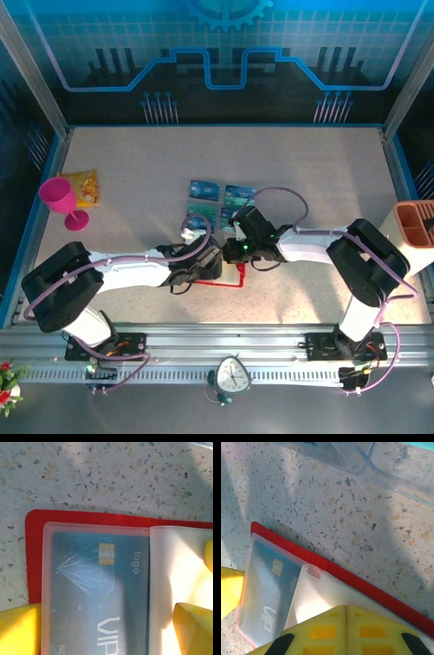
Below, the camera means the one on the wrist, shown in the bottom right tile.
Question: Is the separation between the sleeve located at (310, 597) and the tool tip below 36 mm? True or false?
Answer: true

